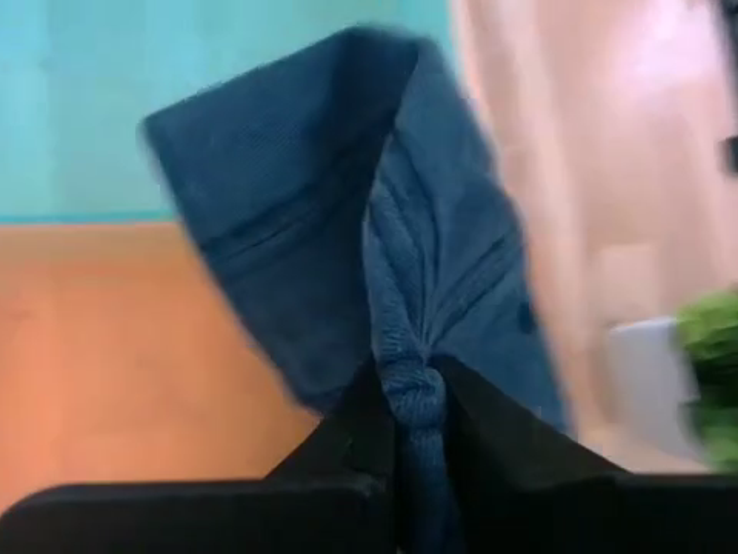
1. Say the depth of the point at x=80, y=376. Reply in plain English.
The camera is separated from the point at x=80, y=376 by 0.233 m.
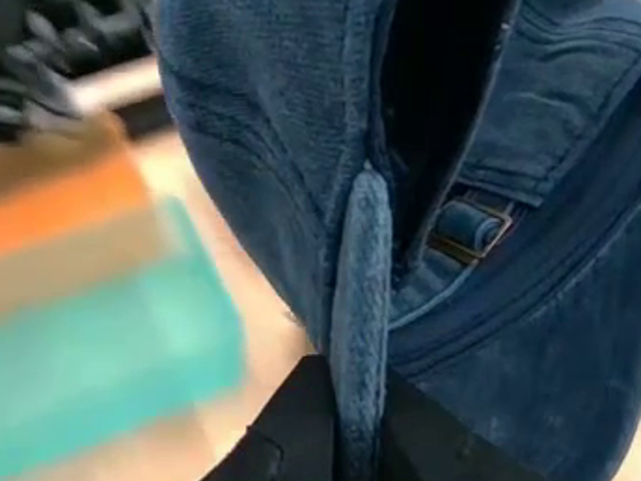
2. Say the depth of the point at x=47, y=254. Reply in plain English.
The camera is separated from the point at x=47, y=254 by 0.530 m.
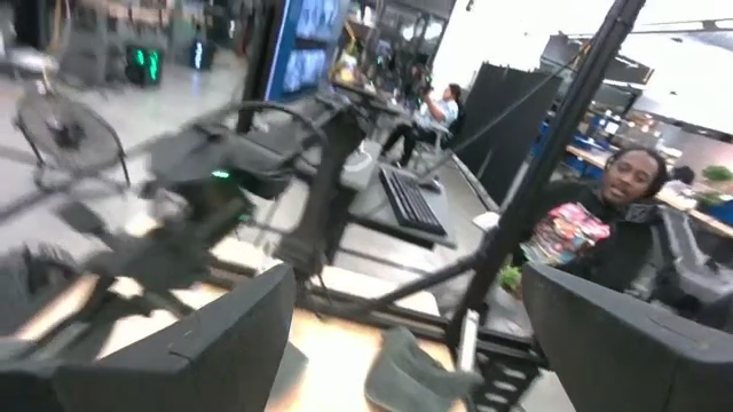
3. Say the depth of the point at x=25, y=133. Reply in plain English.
The camera is separated from the point at x=25, y=133 by 2.186 m.
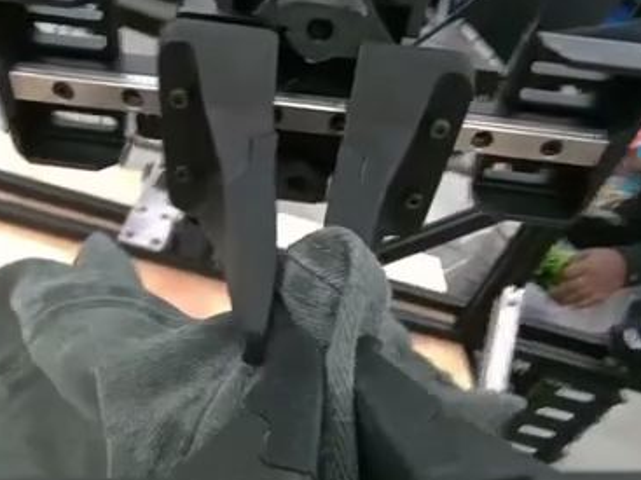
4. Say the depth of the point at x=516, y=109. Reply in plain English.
The camera is separated from the point at x=516, y=109 by 0.180 m.
